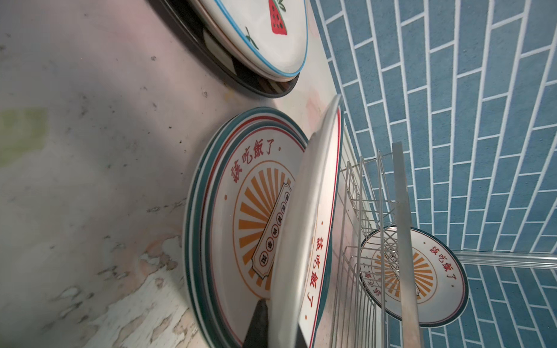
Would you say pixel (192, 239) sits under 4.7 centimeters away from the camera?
No

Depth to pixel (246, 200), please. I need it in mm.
Maybe 146 millimeters.

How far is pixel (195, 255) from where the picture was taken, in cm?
Somewhere near 9.6 centimeters.

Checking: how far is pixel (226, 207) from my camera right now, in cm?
Around 12.2 centimeters.

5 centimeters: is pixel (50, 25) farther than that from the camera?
Yes

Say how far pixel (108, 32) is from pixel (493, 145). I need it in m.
Estimated: 0.689 meters.

